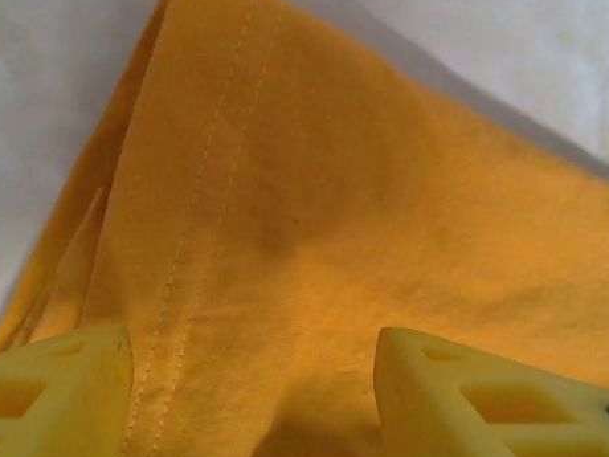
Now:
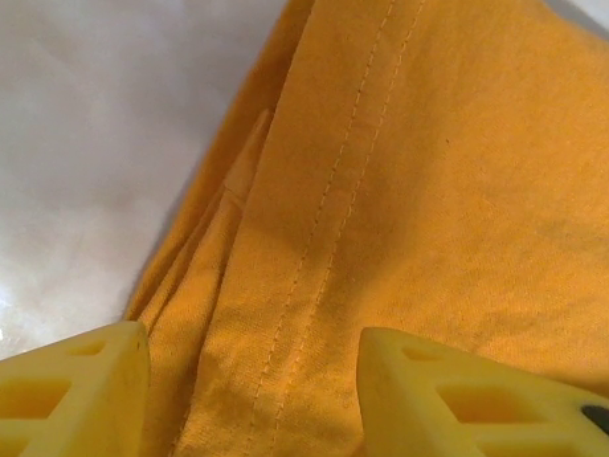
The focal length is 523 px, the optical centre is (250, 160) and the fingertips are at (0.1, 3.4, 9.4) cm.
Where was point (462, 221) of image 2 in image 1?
[313, 288]
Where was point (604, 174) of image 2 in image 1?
[460, 237]
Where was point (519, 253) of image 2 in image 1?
[371, 316]
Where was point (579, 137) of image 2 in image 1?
[432, 202]
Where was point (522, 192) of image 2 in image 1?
[375, 258]
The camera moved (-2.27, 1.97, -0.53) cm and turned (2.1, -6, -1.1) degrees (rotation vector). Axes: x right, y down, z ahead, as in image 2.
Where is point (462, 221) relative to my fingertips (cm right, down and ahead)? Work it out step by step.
In image 1: (313, 288)
Lens distortion: small
Without the rotation = (313, 288) rotated by (-2.1, 6, 1.1) degrees = (368, 313)
Parallax in x = 368 - 462 = -94 px
Pixels from centre = 368 - 250 = 118 px
Depth = (focal length · move right - pixels from centre · move ahead) / parallax = (523 · (-2.27) - 118 · (-0.53)) / (-94) = (-1187.21 - (-62.54)) / (-94) = -1124.67 / (-94) = 12.0 cm
Right of the camera = (x - centre x) · depth / focal length = (462 - 250) · 12.0 / 523 = 4.9 cm
Down from the camera = (y - centre y) · depth / focal length = (221 - 160) · 12.0 / 523 = 1.4 cm
From the fingertips = (right, down, depth) - fingertips = (4.9, 1.4, 12.0) - (0.1, 3.4, 9.4) = (4.8, -2.0, 2.6) cm
Between the fingers? no
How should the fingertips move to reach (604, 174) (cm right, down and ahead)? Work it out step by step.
In image 1: (460, 237)
Lens distortion: small
Without the rotation = (460, 237) rotated by (-2.1, 6, 1.1) degrees = (526, 266)
Parallax in y = 266 - 174 = 92 px
Pixels from centre = 266 - 160 = 106 px
Depth = (focal length · move down - pixels from centre · move ahead) / parallax = (523 · 1.97 - 106 · (-0.53)) / 92 = (1030.31 - (-56.18)) / 92 = 1086.49 / 92 = 11.8 cm
Right of the camera = (x - centre x) · depth / focal length = (604 - 250) · 11.8 / 523 = 8.0 cm
Down from the camera = (y - centre y) · depth / focal length = (174 - 160) · 11.8 / 523 = 0.3 cm
From the fingertips = (right, down, depth) - fingertips = (8.0, 0.3, 11.8) - (0.1, 3.4, 9.4) = (7.9, -3.1, 2.4) cm
Between the fingers? no
